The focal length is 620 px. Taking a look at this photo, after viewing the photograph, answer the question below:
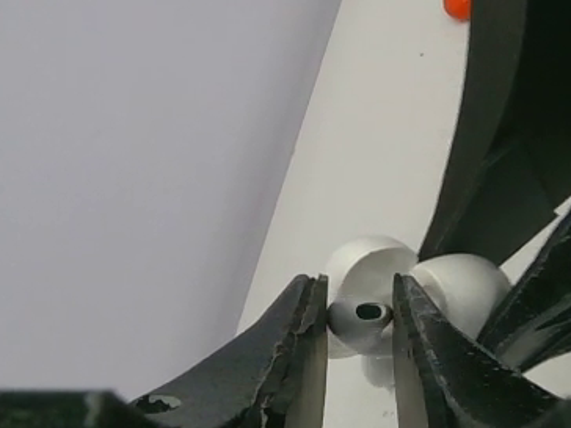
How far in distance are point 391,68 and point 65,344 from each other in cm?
46.2

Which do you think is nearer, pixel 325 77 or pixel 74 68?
pixel 74 68

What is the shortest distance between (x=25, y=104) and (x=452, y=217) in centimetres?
58.4

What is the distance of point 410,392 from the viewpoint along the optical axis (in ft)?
0.34

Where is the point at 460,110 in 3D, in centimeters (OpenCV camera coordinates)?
(4.2, -2.5, 14.5)

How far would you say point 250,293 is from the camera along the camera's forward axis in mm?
769

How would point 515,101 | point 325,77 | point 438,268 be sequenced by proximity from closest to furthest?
point 515,101 < point 438,268 < point 325,77

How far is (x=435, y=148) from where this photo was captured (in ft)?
1.81

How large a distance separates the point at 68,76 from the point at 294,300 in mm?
598

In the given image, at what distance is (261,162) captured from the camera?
773mm

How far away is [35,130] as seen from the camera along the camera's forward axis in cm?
65.1

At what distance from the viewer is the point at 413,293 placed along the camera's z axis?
0.406 feet

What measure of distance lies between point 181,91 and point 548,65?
62.1 cm

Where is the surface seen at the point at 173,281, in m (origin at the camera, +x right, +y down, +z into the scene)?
(-0.130, 0.080, 0.746)

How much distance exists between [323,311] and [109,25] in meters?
0.60

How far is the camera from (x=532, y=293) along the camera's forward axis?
0.436 feet

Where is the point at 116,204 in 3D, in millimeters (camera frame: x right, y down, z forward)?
(-183, -10, 701)

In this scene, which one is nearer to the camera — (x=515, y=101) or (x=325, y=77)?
(x=515, y=101)

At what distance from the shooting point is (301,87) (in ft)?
2.56

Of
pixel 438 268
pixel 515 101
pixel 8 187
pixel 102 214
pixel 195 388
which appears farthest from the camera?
pixel 102 214

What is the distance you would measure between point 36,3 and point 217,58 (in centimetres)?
19.1

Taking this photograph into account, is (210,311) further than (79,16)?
Yes

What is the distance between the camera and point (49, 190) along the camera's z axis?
2.186 ft
